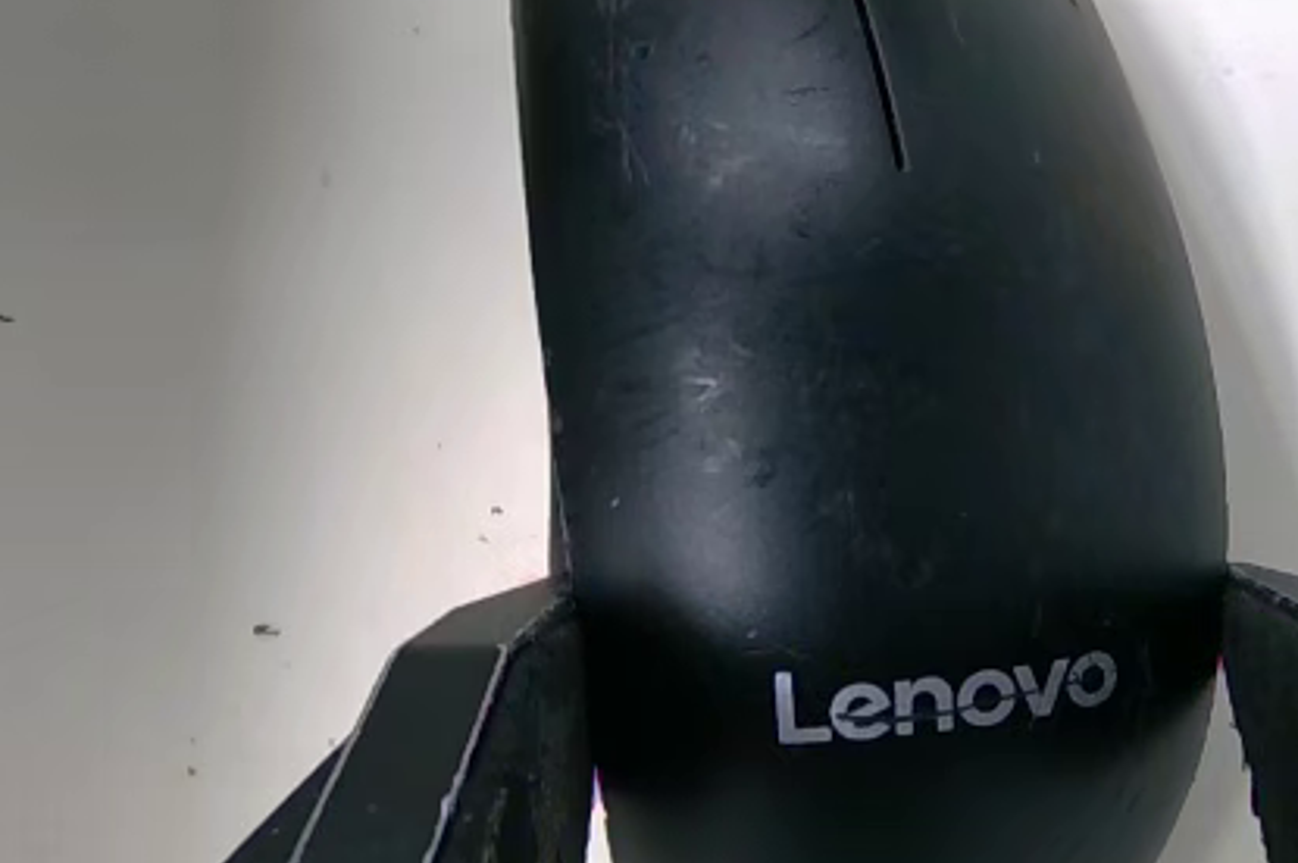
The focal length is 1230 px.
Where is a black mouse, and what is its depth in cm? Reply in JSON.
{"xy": [892, 514], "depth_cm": 9.5}
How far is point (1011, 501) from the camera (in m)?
0.097
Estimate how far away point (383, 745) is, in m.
0.069
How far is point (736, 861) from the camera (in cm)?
9.7
